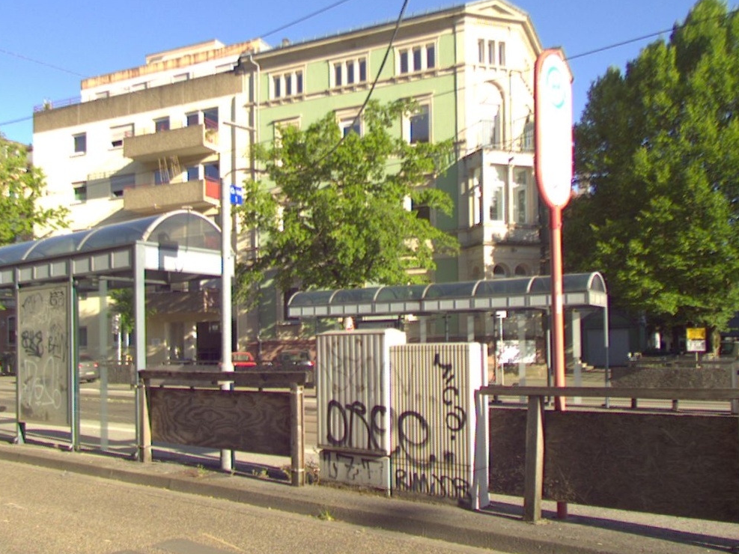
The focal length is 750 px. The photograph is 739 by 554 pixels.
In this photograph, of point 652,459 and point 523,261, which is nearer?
point 652,459

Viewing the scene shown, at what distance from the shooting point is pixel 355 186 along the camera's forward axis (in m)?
31.2

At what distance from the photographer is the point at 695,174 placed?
1086 inches

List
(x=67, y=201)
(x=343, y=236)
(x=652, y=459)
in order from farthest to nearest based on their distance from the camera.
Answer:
(x=67, y=201) > (x=343, y=236) > (x=652, y=459)

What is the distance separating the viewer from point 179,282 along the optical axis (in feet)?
34.5

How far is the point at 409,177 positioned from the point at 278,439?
961 inches

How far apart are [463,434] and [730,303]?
27.1 metres

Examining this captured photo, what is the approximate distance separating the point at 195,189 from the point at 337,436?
106 feet

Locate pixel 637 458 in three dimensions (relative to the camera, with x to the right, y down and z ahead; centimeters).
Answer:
(188, 126, 547)

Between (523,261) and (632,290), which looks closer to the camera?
(632,290)

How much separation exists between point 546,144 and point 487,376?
6.08 feet

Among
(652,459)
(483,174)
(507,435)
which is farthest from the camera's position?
(483,174)

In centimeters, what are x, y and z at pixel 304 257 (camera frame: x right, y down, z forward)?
(-263, -76, 2993)

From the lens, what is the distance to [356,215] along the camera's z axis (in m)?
28.5

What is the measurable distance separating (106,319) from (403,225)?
20.4 m

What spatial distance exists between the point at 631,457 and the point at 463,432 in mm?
1273

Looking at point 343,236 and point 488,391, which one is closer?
point 488,391

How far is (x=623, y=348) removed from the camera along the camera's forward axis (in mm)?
49112

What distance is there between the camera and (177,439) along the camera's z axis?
317 inches

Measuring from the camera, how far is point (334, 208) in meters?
28.4

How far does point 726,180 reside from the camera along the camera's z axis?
27.5 m

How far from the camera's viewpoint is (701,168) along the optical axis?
1100 inches

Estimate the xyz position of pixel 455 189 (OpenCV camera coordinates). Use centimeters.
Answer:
(374, -374, 3426)
